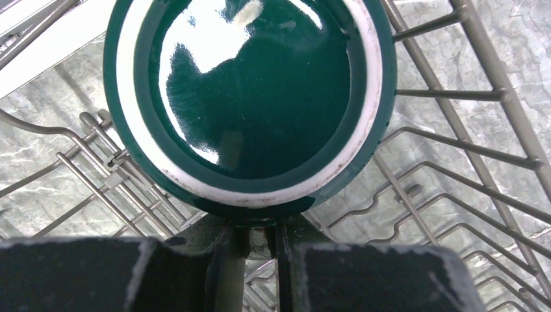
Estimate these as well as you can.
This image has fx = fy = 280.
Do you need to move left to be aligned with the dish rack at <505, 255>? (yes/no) No
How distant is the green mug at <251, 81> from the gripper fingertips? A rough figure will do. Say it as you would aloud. Three inches
